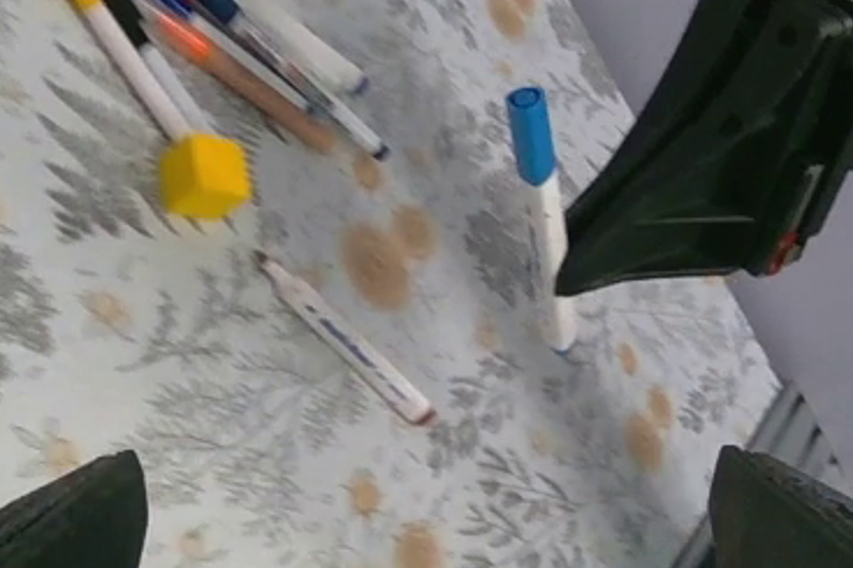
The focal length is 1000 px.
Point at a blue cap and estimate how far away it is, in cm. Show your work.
Position in the image: (529, 128)
Edge pixels: (523, 89), (539, 183)
Apparent span = sqrt((539 - 523)**2 + (183 - 89)**2) = 95 px
Actual span ~ 3.1 cm
Distance = focal length * actual span / apparent span = 1000 * 3.1 / 95 = 32.6 cm
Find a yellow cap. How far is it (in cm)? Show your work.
Position in the image: (202, 165)
Edge pixels: (161, 176), (249, 176)
Apparent span = 249 - 161 = 88 px
Actual span ~ 3.5 cm
Distance = focal length * actual span / apparent span = 1000 * 3.5 / 88 = 39.8 cm
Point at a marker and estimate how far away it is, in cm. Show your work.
Position in the image: (304, 302)
Edge pixels: (256, 253), (427, 420)
Apparent span = sqrt((427 - 256)**2 + (420 - 253)**2) = 239 px
Actual span ~ 10.9 cm
Distance = focal length * actual span / apparent span = 1000 * 10.9 / 239 = 45.6 cm
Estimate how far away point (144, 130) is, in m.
0.414
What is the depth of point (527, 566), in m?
0.490
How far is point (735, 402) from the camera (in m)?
0.729
